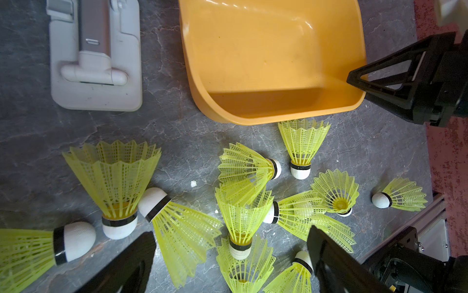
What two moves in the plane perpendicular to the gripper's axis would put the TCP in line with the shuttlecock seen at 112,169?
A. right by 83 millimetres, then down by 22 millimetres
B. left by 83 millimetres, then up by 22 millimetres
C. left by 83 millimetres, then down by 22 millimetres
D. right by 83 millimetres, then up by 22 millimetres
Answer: B. left by 83 millimetres, then up by 22 millimetres
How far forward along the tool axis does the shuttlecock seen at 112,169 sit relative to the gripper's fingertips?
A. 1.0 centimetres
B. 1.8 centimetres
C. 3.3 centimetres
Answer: C. 3.3 centimetres
